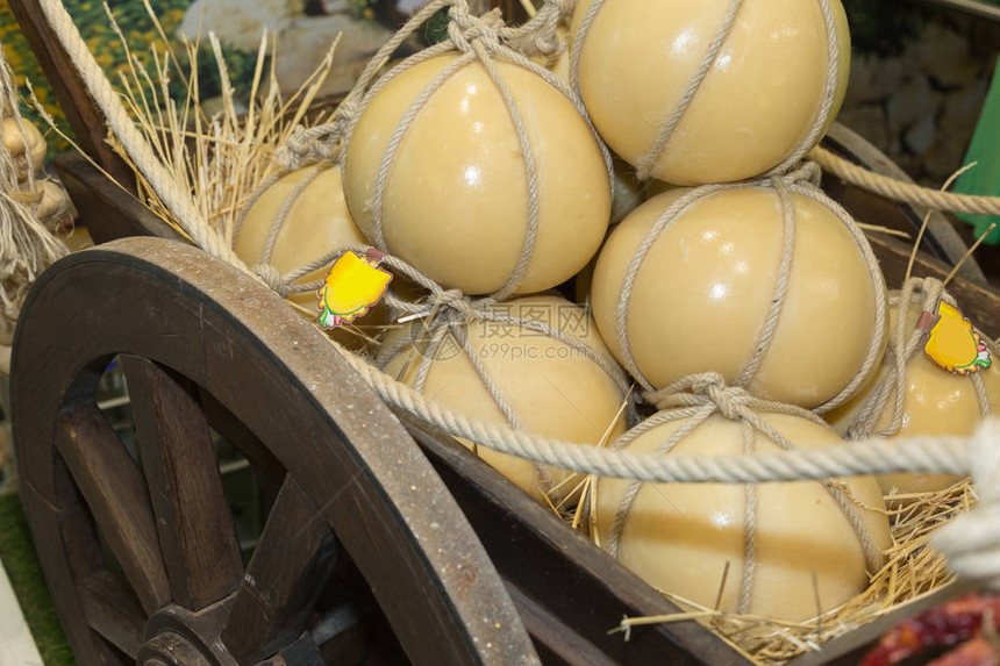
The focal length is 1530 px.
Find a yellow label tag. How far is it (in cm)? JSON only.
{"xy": [351, 287], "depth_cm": 114.6}
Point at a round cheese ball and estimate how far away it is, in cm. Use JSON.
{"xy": [740, 292], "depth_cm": 110.1}
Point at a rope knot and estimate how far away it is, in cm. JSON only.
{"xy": [705, 395], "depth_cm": 111.8}
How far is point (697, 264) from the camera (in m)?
1.11
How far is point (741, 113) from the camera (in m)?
1.10
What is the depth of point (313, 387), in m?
0.94
